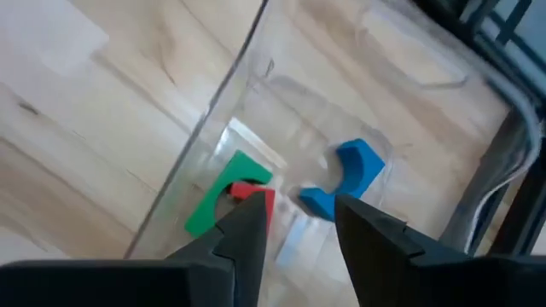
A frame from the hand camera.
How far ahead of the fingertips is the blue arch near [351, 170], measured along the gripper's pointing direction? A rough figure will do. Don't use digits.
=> eleven centimetres
